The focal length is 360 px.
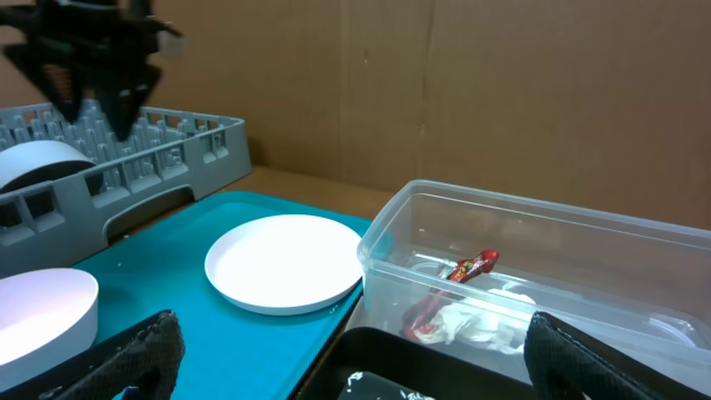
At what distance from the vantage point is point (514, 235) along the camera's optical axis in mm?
393

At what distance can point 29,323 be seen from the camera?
1.025 feet

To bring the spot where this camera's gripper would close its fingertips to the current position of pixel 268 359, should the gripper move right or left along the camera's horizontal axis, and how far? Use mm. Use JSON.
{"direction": "left", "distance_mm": 72}

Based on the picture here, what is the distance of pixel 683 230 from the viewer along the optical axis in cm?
33.0

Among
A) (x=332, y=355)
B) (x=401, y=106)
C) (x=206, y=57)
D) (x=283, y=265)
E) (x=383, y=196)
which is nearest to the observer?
(x=332, y=355)

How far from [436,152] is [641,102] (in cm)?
27.4

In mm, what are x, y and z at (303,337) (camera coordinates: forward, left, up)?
(332, 45, -128)

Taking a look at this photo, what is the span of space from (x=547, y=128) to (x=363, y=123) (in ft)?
0.93

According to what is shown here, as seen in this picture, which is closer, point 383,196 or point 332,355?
point 332,355

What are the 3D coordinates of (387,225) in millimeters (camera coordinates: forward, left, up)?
(336, -32, -25)

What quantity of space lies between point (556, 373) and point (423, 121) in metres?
0.53

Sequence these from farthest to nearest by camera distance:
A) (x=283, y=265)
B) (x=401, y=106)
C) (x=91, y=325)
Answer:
(x=401, y=106) → (x=283, y=265) → (x=91, y=325)

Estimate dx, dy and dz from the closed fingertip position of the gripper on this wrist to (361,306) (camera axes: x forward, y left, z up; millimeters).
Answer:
(260, -9, -71)

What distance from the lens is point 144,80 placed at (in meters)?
0.32

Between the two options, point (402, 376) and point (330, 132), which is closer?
point (402, 376)

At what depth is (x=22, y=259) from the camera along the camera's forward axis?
377mm

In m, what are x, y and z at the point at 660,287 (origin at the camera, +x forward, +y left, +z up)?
(0.355, -0.306, -0.088)

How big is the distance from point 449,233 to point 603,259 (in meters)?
0.16

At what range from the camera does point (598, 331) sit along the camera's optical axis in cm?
22.1

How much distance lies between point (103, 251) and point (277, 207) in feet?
0.75

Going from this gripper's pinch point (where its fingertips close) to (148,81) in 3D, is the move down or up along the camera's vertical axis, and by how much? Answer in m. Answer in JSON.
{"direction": "up", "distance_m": 0.140}

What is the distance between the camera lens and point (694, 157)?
1.498ft

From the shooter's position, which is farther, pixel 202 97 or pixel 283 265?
pixel 202 97

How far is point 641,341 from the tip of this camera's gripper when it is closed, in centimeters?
21.4

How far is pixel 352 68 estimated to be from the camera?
0.59 meters

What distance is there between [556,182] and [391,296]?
15.40 inches

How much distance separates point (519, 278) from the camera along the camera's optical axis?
405 mm
